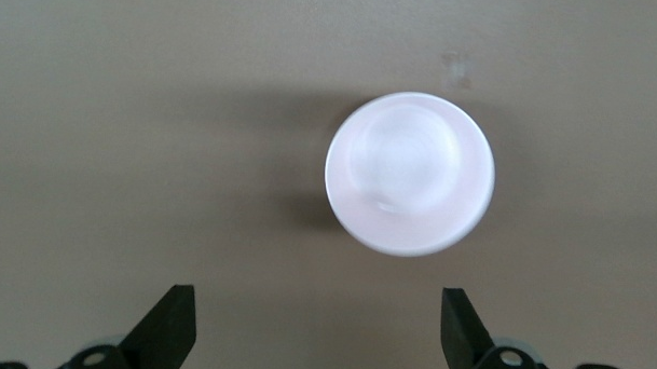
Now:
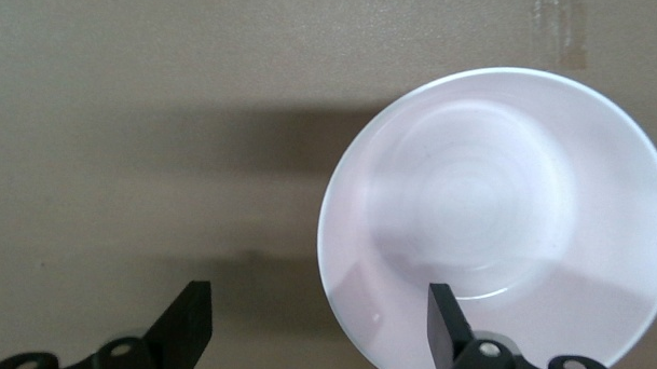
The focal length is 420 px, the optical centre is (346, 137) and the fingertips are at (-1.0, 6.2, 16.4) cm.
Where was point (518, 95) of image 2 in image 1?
[431, 105]
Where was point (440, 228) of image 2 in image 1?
[389, 171]
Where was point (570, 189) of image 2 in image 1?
[457, 152]
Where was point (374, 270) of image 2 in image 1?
[353, 191]
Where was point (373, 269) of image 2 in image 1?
[352, 190]
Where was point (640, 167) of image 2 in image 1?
[481, 147]
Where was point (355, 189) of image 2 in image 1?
[345, 148]
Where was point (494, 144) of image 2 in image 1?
[420, 127]
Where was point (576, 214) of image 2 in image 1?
[460, 165]
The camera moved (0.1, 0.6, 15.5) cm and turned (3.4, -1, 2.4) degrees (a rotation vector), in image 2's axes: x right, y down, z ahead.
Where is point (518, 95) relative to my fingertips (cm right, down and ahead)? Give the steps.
In image 1: (431, 105)
Lens distortion: small
Corrected for the turn = (431, 105) rotated by (-3.4, 1, -2.4) degrees = (437, 126)
Shift in x = 437 - 518 = -81 px
Pixels from centre = 437 - 346 = 91 px
Depth = (focal length * move right - pixels from centre * move ahead) / shift = (420 * 0.1 - 91 * 15.5) / (-81) = (42 - 1410.5) / (-81) = -1368.5 / (-81) = 16.9 cm
Right of the camera = (x - centre x) * depth / focal length = (518 - 346) * 16.9 / 420 = 6.9 cm
Down from the camera = (y - centre y) * depth / focal length = (95 - 137) * 16.9 / 420 = -1.7 cm
Offset = (right, down, depth) - fingertips = (6.9, -1.7, 16.9) - (-1.0, 6.2, 16.4) = (7.9, -7.9, 0.5) cm
Would the fingertips close on that exact spot? no
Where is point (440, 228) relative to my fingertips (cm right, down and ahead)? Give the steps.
In image 1: (389, 171)
Lens distortion: small
Corrected for the turn = (389, 171) rotated by (-3.4, 1, -2.4) degrees = (399, 194)
Shift in x = 399 - 440 = -41 px
Pixels from centre = 399 - 346 = 53 px
Depth = (focal length * move right - pixels from centre * move ahead) / shift = (420 * 0.1 - 53 * 15.5) / (-41) = (42 - 821.5) / (-41) = -779.5 / (-41) = 19.0 cm
Right of the camera = (x - centre x) * depth / focal length = (440 - 346) * 19.0 / 420 = 4.3 cm
Down from the camera = (y - centre y) * depth / focal length = (228 - 137) * 19.0 / 420 = 4.1 cm
Offset = (right, down, depth) - fingertips = (4.3, 4.1, 19.0) - (-1.0, 6.2, 16.4) = (5.3, -2.1, 2.6) cm
Would the fingertips close on that exact spot? no
